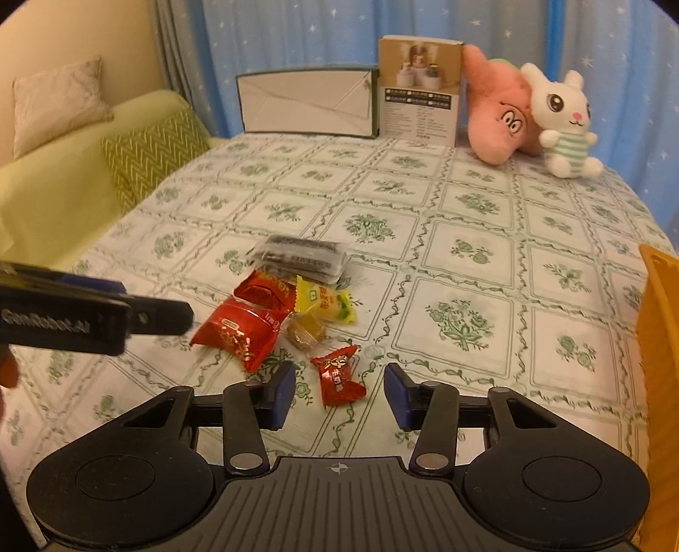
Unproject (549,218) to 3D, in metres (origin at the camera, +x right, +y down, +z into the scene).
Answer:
(0.248, -0.089, 0.307)

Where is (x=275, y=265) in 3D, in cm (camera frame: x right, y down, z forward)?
(-5.0, -2.3, 24.9)

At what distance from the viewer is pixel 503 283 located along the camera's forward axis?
24.4 cm

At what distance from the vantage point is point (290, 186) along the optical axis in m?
0.375

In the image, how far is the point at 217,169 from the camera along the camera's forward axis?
439 millimetres

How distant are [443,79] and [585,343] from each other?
0.422 metres

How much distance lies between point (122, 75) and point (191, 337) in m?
1.503

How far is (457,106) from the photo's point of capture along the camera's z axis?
41.3cm

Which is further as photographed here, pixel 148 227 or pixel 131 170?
pixel 131 170

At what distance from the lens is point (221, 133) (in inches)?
48.94

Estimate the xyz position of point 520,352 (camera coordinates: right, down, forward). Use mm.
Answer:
(129, 41, 197)

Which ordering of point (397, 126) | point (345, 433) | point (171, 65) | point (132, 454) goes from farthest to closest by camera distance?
point (171, 65), point (397, 126), point (345, 433), point (132, 454)

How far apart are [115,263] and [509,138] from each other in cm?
55.7

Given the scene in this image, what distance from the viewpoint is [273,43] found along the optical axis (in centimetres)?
80.1

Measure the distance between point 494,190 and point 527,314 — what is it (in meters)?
0.200

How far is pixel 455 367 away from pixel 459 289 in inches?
2.86

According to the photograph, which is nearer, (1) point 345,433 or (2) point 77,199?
(1) point 345,433

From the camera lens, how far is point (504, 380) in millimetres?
183

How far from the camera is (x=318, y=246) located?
25.9 cm

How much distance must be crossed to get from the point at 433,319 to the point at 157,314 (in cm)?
17.9

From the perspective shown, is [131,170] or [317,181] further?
[131,170]

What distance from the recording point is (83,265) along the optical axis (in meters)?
0.301

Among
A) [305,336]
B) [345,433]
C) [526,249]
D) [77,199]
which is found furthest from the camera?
[77,199]
